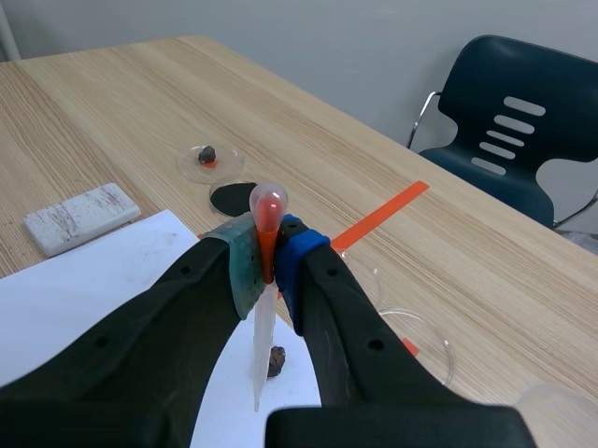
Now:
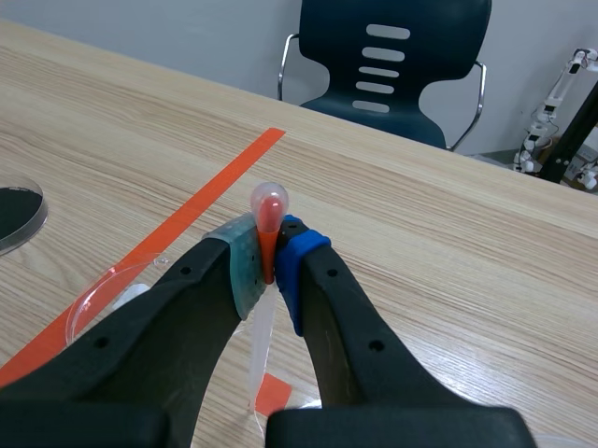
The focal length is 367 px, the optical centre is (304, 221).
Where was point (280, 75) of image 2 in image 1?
[416, 123]
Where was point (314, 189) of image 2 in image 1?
[445, 234]
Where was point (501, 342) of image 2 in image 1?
[560, 373]
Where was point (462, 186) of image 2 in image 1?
[559, 262]
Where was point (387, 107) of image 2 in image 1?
[504, 170]
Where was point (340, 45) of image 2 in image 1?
[476, 109]
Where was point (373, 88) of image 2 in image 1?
[495, 150]
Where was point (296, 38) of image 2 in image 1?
[438, 96]
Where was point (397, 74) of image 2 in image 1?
[522, 144]
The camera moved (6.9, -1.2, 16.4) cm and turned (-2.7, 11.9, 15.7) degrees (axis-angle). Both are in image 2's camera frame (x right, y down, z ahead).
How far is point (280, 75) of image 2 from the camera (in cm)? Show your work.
In image 1: (416, 123)
Lens distortion: small
With the camera's turn undone = (416, 123) rotated by (2.7, -11.9, -15.7) degrees = (307, 92)
Parallax in x = 307 − 280 = 27 px
Pixels from centre = 307 − 304 = 3 px
Depth = (focal length × move right − pixels from centre × move ahead) ÷ parallax = (367 × 6.9 − 3 × 16.4) ÷ 27 = (2532.3 − 49.2) ÷ 27 = 2483.1 ÷ 27 = 92.0 cm
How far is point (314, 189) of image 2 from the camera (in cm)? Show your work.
In image 1: (445, 234)
Lens distortion: small
With the camera's turn undone = (445, 234) rotated by (2.7, -11.9, -15.7) degrees = (360, 190)
Parallax in x = 360 − 314 = 46 px
Pixels from centre = 360 − 304 = 56 px
Depth = (focal length × move right − pixels from centre × move ahead) ÷ parallax = (367 × 6.9 − 56 × 16.4) ÷ 46 = (2532.3 − 918.4) ÷ 46 = 1613.9 ÷ 46 = 35.1 cm
